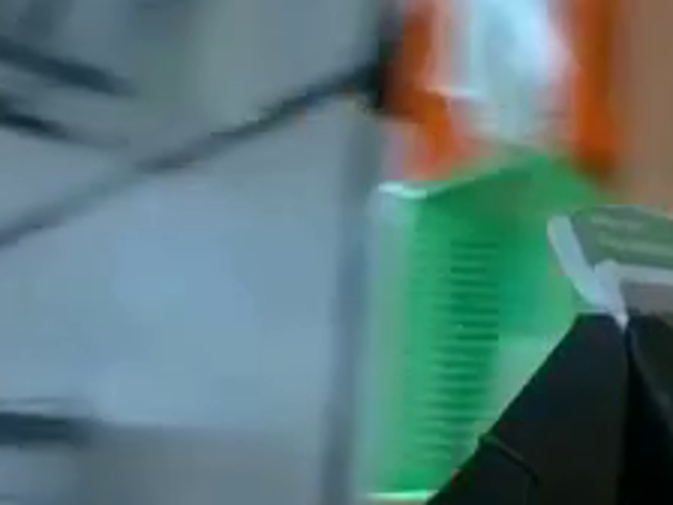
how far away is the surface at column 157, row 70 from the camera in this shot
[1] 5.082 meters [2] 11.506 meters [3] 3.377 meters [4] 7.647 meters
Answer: [3] 3.377 meters
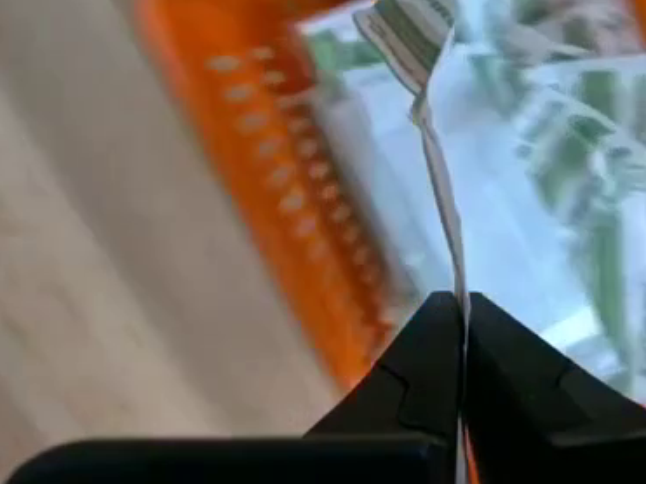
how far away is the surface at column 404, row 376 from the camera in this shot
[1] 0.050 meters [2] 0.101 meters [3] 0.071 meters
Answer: [3] 0.071 meters
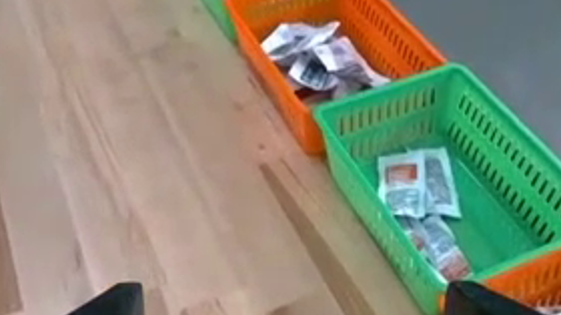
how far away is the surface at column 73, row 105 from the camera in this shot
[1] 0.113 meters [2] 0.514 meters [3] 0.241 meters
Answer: [2] 0.514 meters
